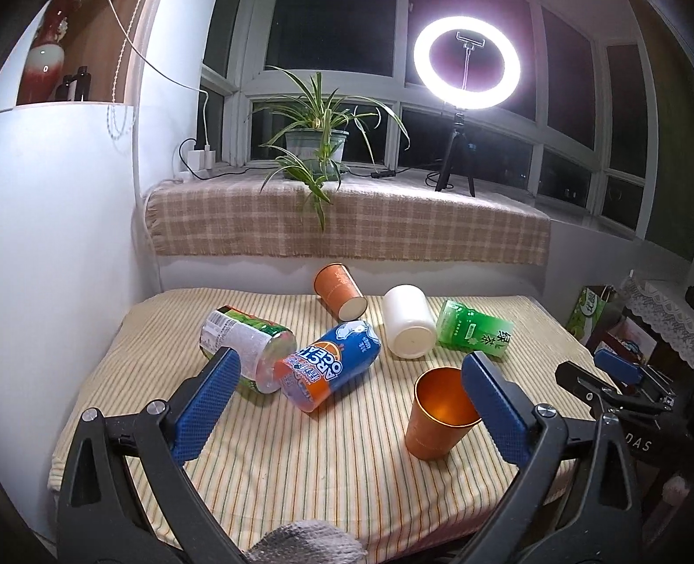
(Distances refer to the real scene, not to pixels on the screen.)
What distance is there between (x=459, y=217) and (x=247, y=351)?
453 millimetres

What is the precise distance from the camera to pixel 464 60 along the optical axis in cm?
43.3

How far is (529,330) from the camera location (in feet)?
1.414

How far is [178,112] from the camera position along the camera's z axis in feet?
1.611

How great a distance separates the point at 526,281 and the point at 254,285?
66.3 centimetres

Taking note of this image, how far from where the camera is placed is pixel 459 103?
484 mm

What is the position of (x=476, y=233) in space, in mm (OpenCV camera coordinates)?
(273, -101, 520)

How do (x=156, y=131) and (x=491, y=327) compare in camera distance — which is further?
(x=156, y=131)

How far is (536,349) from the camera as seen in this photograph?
1.252ft

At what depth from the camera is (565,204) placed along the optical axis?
1.289m

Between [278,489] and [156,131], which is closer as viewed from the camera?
[278,489]

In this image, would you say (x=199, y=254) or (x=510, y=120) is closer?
(x=199, y=254)

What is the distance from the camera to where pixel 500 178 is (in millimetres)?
1239

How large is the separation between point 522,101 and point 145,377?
1855 mm

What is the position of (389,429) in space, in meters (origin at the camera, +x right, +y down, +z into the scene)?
(0.046, 0.161, 0.261)

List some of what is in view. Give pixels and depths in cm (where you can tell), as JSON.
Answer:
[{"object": "green tea bottle", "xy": [475, 334], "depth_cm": 35.8}, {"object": "copper-orange metal cup", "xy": [435, 419]}, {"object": "blue-orange bottle", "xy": [330, 377], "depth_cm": 26.8}, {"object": "clear bottle", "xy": [246, 345]}, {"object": "white cup", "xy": [409, 327], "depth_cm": 33.6}, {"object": "table", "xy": [347, 481], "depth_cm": 20.3}]

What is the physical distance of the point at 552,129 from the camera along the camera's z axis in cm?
105.6

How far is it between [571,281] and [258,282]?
87.7 centimetres
